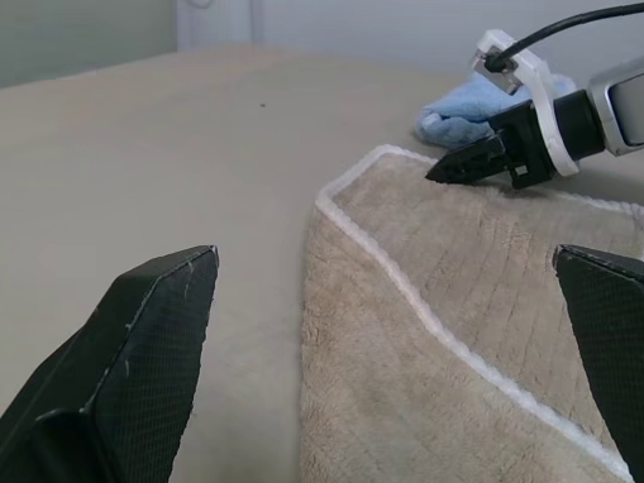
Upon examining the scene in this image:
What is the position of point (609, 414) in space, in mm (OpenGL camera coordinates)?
(48, -29, -83)

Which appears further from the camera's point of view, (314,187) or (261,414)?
(314,187)

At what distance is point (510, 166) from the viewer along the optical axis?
1.182 ft

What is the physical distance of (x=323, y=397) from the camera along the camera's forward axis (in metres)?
0.21

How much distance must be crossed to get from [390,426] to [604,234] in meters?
0.23

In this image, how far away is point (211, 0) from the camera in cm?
108.3

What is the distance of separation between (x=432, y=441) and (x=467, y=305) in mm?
93

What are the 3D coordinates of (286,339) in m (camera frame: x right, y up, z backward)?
(-0.017, -0.048, -0.250)

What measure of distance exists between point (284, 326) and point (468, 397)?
0.10 meters

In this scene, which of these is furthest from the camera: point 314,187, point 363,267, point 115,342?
point 314,187

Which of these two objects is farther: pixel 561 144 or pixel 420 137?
pixel 420 137

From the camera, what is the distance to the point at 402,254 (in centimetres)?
31.3

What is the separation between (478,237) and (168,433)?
28.7 cm

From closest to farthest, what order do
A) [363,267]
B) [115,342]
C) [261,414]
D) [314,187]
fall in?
[115,342] < [261,414] < [363,267] < [314,187]

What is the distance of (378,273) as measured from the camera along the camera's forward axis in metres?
0.28

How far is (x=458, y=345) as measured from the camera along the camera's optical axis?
0.24 meters

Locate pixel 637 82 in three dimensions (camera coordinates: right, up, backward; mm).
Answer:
(195, 99, -300)

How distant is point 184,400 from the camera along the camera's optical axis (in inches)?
3.29

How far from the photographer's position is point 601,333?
3.34 inches

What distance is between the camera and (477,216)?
1.171 feet

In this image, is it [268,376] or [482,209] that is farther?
[482,209]

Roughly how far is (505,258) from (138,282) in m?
0.27

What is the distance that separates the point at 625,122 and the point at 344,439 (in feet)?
0.88
